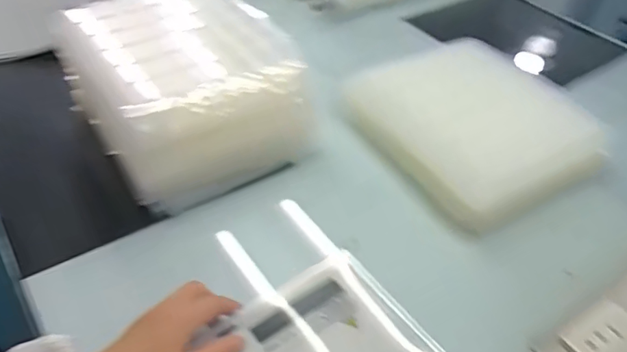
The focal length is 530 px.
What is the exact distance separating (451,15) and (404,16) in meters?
0.118

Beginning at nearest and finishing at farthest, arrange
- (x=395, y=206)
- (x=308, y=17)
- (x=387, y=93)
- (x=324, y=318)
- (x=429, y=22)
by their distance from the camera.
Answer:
(x=324, y=318) < (x=387, y=93) < (x=395, y=206) < (x=308, y=17) < (x=429, y=22)

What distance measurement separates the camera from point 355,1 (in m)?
1.026

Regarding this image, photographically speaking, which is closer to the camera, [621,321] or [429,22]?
[621,321]

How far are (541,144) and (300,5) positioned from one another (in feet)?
1.780

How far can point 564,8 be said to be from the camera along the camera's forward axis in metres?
2.439

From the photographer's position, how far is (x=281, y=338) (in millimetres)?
475

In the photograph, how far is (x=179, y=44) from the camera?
71.2 centimetres

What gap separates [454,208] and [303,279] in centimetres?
36.2

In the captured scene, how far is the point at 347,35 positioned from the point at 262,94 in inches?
19.59

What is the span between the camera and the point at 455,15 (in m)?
1.137

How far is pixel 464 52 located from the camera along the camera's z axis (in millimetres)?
806

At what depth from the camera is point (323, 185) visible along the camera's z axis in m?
0.822

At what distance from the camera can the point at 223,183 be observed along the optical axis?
65.5 centimetres

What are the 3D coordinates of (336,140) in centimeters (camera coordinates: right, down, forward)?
(3.4, -5.4, 78.7)

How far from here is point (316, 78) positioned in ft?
3.697

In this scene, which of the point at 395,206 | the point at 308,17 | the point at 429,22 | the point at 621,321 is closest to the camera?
the point at 621,321

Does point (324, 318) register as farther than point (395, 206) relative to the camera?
No

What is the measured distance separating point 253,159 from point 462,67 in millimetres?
346

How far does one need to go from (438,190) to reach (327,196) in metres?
0.171

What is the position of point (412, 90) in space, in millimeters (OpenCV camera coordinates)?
(140, -122, 749)

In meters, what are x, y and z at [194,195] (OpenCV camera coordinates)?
(-0.145, 0.024, 0.644)
